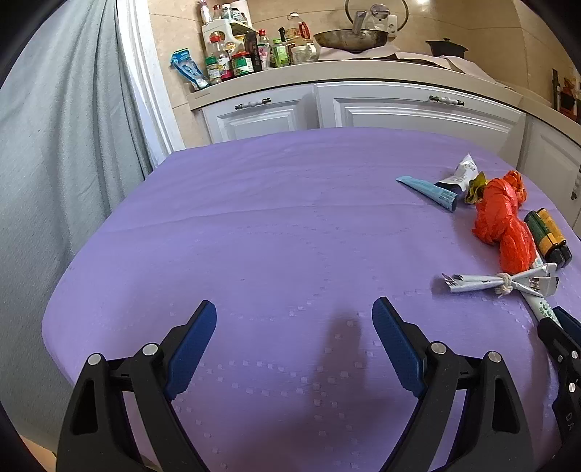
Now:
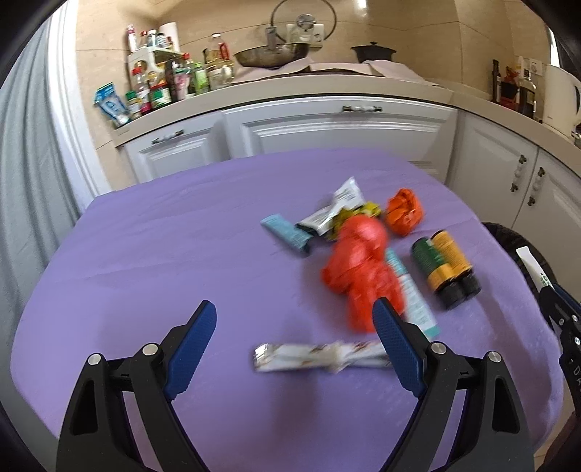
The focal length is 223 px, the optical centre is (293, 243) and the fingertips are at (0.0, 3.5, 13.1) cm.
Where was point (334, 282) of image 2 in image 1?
[489, 231]
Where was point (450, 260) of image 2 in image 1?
[552, 231]
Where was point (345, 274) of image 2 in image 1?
[500, 222]
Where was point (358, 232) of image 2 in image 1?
[504, 190]
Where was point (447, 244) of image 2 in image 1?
[548, 219]
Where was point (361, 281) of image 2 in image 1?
[514, 228]
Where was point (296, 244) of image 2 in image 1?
[447, 198]
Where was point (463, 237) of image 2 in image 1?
[555, 219]
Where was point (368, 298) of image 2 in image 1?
[520, 242]
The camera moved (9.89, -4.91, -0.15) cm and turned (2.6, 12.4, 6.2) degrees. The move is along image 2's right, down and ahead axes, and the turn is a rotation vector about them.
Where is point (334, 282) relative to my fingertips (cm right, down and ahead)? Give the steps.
In image 1: (489, 231)
Lens distortion: too large to triangulate
Estimated depth: about 16.3 cm
Right of the camera = (x - centre x) * depth / focal length = (334 - 293) * 16.3 / 223 = 3.0 cm
Down from the camera = (y - centre y) * depth / focal length = (282 - 243) * 16.3 / 223 = 2.9 cm
From the fingertips = (right, down, depth) - fingertips = (3.0, 2.9, 16.3) - (0.0, 3.5, 13.1) = (3.0, -0.6, 3.2) cm
Between the fingers? no
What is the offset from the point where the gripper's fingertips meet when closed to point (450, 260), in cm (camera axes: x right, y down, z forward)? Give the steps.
In image 1: (552, 231)
Lens distortion: too large to triangulate
Estimated depth: about 16.4 cm
Right of the camera: about 14.1 cm
Down from the camera: about 1.5 cm
From the fingertips = (right, down, depth) - fingertips = (14.1, 1.5, 16.4) - (0.0, 3.5, 13.1) = (14.1, -2.0, 3.3) cm
Between the fingers? no
